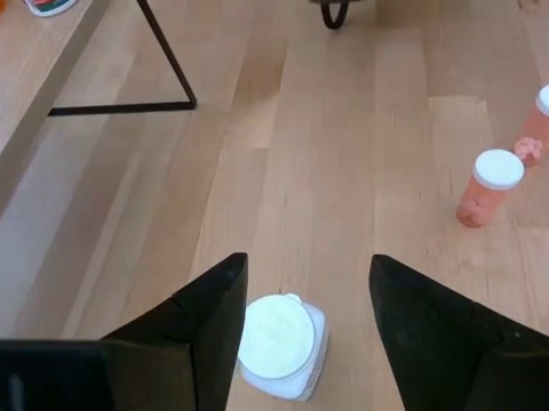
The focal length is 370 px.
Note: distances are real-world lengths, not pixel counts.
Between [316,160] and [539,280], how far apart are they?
193 mm

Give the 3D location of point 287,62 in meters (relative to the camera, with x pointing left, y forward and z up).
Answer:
(-0.015, 0.424, 0.164)

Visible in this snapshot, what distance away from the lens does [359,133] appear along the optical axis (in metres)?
0.349

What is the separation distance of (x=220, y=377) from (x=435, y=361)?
4.3 cm

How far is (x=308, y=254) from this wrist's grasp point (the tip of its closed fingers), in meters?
0.183

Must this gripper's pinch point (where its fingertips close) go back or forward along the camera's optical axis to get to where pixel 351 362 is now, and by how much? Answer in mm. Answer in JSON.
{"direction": "forward", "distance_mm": 134}

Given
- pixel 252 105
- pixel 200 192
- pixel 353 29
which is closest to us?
pixel 200 192

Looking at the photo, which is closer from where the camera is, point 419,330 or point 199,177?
point 419,330

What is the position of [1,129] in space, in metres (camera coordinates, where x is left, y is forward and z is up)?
(0.146, 0.197, 0.041)

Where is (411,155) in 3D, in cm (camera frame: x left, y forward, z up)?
(-12.0, 32.4, 4.4)

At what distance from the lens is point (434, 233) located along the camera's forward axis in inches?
11.06

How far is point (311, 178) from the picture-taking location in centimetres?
33.0

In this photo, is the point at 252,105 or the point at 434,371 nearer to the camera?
the point at 434,371

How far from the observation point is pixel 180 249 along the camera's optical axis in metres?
0.314

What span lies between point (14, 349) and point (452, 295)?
76 millimetres

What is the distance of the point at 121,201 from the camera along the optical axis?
1.162 feet

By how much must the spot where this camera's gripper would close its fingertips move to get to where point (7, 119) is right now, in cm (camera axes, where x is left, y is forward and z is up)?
(15.6, 9.1, 6.8)

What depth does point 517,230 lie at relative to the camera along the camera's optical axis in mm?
271

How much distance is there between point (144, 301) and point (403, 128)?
10.72 inches

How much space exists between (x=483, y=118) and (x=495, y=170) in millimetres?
131

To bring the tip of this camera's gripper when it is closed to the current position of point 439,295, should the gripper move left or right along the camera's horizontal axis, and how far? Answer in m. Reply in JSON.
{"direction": "right", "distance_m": 0.024}

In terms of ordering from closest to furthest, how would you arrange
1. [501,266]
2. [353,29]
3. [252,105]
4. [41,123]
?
[41,123], [501,266], [252,105], [353,29]

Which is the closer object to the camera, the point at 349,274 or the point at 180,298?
the point at 180,298

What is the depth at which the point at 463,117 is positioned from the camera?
33.8cm

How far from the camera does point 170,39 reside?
49.1cm

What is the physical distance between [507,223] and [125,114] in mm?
394

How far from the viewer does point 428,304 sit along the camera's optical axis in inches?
2.88
